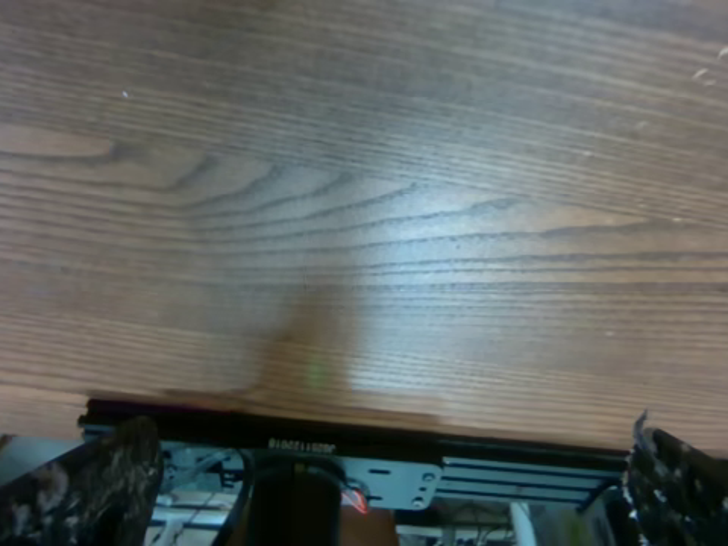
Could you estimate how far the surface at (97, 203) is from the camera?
24.8 centimetres
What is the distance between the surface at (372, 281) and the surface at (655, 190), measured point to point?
14.8 centimetres
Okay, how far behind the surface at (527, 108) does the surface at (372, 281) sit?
6.9 centimetres
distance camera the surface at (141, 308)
29.5 centimetres
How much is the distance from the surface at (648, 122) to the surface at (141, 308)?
28.0 centimetres
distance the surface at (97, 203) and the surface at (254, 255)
7.7 centimetres
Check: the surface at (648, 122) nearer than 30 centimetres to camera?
yes
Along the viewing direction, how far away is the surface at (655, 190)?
22.2 centimetres
